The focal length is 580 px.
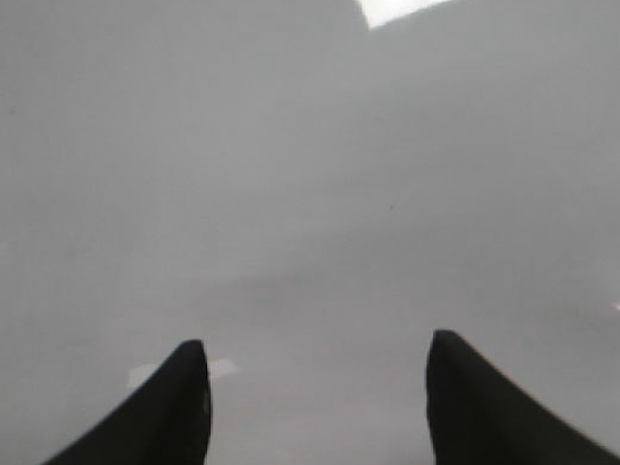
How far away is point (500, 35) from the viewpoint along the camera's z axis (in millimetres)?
217

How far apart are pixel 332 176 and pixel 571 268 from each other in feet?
0.320

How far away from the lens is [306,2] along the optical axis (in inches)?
9.54

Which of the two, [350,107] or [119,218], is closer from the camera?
[350,107]

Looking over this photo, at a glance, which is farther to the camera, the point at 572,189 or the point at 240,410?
the point at 240,410

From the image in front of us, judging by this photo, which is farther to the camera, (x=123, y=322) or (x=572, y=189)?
(x=123, y=322)

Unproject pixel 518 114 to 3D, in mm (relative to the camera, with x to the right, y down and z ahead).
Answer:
(78, -44, 216)

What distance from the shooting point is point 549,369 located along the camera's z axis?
217 mm

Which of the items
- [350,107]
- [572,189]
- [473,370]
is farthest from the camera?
[350,107]

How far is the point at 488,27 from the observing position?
21.9cm

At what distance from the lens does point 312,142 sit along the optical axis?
243 mm

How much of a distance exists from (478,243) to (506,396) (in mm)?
140

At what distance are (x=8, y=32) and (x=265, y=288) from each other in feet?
0.614

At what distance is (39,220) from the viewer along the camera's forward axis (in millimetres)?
292

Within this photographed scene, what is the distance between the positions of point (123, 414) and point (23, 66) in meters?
0.261

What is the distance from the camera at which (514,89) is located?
21.6 centimetres

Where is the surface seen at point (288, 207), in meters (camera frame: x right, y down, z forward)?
(-0.009, -0.011, 0.248)

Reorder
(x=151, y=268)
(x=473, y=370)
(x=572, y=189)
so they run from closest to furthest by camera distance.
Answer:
(x=473, y=370), (x=572, y=189), (x=151, y=268)

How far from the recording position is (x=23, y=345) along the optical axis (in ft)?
0.980

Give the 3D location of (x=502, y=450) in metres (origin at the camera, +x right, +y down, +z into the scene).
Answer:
(0.026, 0.029, 0.078)

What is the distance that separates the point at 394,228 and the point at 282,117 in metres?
0.068

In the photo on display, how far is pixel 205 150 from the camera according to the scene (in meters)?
0.260

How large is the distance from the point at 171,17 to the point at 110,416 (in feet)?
0.718
